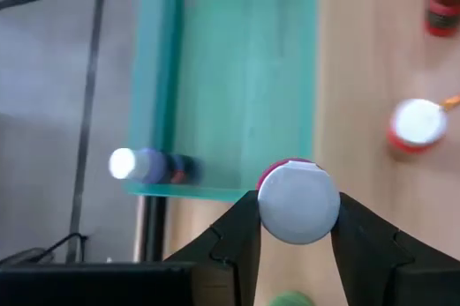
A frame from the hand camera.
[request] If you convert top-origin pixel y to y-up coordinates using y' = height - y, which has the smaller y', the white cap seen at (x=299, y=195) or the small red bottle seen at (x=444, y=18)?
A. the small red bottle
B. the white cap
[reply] B. the white cap
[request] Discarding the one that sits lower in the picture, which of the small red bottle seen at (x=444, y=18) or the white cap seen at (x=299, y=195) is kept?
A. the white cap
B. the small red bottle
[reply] B. the small red bottle
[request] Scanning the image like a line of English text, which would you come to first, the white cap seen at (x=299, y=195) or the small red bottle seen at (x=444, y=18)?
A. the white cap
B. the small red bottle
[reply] A. the white cap
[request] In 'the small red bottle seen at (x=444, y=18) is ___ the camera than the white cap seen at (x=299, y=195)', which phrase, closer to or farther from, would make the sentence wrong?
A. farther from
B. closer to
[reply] B. closer to
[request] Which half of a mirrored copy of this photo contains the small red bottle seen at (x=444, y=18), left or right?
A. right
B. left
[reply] B. left
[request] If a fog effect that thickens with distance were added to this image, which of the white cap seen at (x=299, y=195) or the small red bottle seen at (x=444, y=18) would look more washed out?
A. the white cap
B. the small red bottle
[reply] B. the small red bottle
